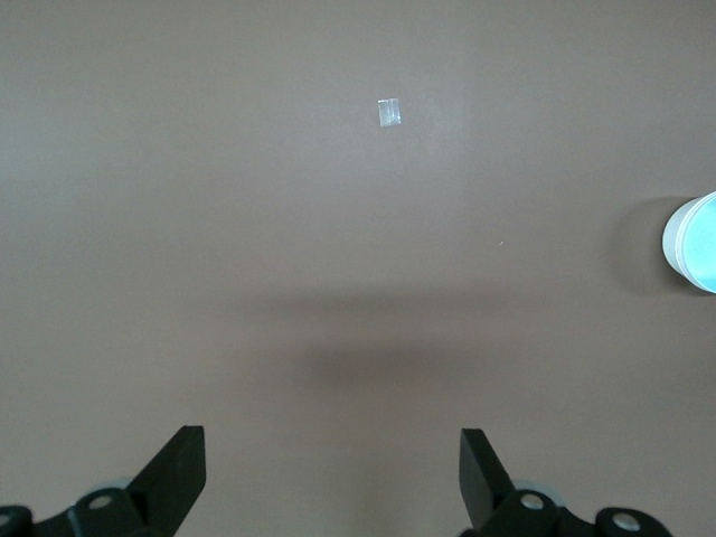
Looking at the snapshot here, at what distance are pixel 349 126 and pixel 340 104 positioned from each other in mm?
28

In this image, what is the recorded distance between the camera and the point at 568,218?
527mm

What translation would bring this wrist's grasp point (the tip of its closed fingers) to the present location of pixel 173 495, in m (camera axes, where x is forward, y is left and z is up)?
(-0.038, 0.045, -0.003)

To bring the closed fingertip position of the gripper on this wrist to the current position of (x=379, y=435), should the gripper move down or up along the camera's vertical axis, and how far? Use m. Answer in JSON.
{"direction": "down", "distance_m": 0.161}

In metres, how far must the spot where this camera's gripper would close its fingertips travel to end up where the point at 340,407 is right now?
0.443

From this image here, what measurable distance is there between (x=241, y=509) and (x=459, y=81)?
25.67 inches

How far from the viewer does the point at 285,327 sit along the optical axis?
0.573 metres

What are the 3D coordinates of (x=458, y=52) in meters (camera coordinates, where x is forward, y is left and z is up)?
(0.494, -0.111, 0.254)

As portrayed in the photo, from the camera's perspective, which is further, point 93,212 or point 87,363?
point 87,363

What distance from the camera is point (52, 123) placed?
21.04 inches

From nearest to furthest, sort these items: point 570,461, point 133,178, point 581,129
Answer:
point 581,129 → point 133,178 → point 570,461

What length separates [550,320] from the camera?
0.555 metres

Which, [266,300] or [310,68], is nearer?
[310,68]

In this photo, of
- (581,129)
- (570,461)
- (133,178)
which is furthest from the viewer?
(570,461)

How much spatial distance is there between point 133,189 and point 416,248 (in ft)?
1.201

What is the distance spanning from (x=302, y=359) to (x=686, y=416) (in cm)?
51.8

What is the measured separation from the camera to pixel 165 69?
514mm

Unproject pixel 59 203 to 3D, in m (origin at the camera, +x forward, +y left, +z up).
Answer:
(0.556, 0.390, 0.091)

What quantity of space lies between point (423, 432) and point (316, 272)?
0.263 meters

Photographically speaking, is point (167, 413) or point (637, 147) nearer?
point (637, 147)

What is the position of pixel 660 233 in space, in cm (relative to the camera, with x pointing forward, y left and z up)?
(52.7, -36.7, 4.9)

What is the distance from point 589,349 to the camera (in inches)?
22.11

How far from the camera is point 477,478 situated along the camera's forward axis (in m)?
0.126

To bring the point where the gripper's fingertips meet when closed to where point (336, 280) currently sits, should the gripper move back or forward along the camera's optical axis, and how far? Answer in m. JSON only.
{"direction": "forward", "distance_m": 0.393}

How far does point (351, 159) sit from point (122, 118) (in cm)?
28.7

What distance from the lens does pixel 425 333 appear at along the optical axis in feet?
1.856

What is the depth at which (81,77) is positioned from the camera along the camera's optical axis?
52.1 cm
